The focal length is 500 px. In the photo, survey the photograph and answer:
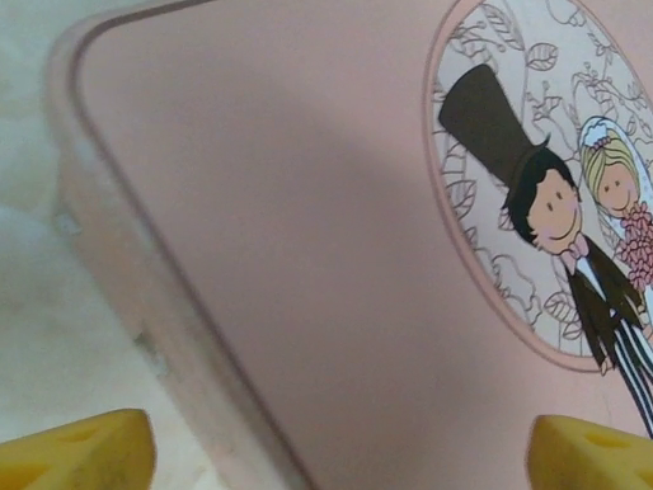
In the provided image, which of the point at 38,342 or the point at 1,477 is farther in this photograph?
the point at 38,342

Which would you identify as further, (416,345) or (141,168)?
(416,345)

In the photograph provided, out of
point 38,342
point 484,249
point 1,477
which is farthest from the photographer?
point 38,342

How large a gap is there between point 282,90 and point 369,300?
0.150 ft

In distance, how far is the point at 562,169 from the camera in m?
0.140

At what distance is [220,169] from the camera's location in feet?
0.299

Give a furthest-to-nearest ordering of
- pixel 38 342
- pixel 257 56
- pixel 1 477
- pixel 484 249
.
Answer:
pixel 38 342
pixel 484 249
pixel 257 56
pixel 1 477

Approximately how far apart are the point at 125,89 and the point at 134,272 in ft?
0.102

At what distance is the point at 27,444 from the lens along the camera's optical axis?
0.076 metres

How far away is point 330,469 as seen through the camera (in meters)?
0.091

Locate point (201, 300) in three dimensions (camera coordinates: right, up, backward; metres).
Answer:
(-0.021, -0.009, -0.085)

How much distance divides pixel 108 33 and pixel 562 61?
0.417 feet

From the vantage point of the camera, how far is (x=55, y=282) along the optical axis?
0.495 feet

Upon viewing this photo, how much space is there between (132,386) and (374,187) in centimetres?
10.2

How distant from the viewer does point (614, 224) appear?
0.149m

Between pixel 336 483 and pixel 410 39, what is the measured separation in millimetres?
100

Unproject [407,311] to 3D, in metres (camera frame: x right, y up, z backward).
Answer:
(0.017, -0.014, -0.106)

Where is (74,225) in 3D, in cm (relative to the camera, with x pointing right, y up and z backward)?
(-6.5, 0.5, -13.1)

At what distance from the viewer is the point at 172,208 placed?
0.282 feet

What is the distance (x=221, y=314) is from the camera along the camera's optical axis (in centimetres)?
8.7

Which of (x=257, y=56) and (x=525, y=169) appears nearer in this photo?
(x=257, y=56)

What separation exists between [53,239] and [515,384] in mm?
138

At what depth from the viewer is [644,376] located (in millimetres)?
143
